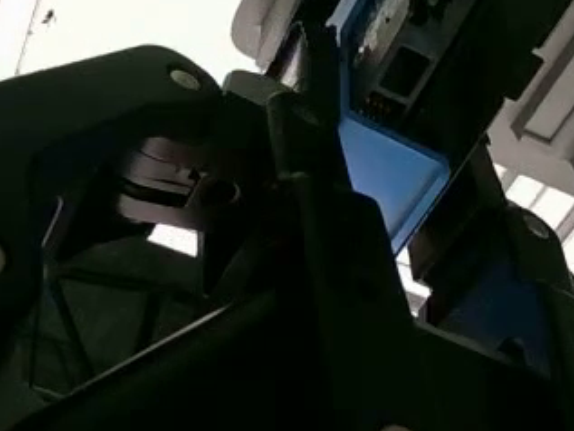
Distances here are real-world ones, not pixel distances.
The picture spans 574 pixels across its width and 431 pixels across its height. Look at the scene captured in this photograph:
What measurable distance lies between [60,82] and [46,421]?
0.045m

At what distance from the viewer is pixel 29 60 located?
0.283 meters

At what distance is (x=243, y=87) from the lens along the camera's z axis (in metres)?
0.120

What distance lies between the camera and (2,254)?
0.068 m

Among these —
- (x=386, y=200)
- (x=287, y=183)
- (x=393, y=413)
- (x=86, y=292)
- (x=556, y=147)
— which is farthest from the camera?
(x=86, y=292)

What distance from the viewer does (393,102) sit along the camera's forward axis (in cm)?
11.5

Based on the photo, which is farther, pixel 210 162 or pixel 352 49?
pixel 352 49

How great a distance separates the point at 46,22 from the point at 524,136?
189 millimetres

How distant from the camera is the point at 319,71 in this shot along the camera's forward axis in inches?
5.07

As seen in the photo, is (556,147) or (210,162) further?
(556,147)

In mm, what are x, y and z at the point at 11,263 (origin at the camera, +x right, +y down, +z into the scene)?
(-25, 4, 68)

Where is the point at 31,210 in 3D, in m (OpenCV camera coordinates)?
(-0.026, -0.001, 0.077)

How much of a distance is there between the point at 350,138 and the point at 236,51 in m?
0.171

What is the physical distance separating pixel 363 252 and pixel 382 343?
1.4 centimetres

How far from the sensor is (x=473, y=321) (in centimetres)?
11.6

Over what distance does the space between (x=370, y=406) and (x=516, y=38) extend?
0.064 metres

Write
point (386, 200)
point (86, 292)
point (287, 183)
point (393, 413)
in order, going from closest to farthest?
point (393, 413)
point (287, 183)
point (386, 200)
point (86, 292)

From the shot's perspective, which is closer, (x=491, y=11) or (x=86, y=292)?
(x=491, y=11)

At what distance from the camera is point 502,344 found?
0.344 ft

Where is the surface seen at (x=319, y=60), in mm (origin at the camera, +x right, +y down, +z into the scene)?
(6, -29, 133)

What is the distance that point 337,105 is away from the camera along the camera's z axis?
0.119 meters

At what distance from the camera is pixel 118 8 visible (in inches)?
10.55

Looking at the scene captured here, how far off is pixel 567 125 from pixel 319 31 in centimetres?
16.6
